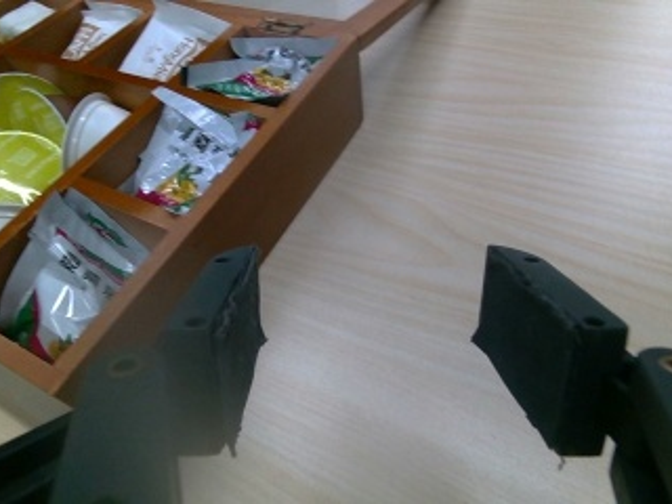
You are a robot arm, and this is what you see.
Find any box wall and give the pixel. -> (244, 211)
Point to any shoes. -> Can't see any shoes
